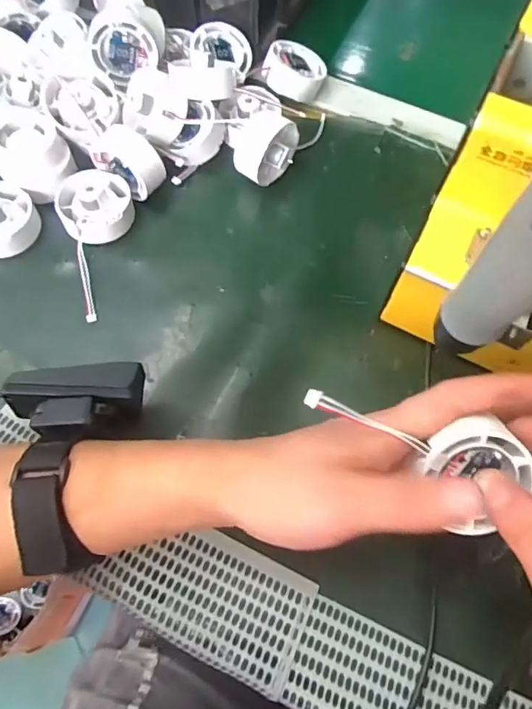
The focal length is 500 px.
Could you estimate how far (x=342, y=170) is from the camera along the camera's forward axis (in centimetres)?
40.9

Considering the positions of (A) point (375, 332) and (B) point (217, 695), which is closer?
(A) point (375, 332)

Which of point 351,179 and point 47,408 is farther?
point 351,179

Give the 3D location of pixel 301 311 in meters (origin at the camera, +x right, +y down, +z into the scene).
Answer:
(0.026, -0.033, 0.363)

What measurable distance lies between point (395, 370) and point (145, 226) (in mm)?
222

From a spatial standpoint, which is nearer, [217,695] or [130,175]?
[130,175]

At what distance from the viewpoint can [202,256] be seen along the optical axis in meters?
0.385

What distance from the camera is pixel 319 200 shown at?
39.6cm

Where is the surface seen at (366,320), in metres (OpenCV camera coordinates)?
(0.073, -0.026, 0.359)

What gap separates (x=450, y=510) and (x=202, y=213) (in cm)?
29.0

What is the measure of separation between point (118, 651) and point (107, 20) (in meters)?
0.524

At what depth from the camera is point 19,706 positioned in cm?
99.6

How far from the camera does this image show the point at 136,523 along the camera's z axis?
0.841ft

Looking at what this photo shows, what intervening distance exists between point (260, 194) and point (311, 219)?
0.049m

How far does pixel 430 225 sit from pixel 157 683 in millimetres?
417

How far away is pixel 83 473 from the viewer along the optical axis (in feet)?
0.817

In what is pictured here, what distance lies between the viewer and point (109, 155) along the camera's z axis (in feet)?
1.206

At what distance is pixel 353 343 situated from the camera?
358 millimetres

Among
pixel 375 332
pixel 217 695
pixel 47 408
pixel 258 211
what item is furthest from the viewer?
pixel 217 695

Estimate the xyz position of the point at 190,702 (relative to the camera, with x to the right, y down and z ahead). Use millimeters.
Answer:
(-60, 274, 440)

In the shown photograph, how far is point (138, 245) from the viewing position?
15.21 inches

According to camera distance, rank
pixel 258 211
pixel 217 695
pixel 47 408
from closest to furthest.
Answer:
pixel 47 408, pixel 258 211, pixel 217 695

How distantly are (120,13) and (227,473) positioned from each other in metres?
0.373
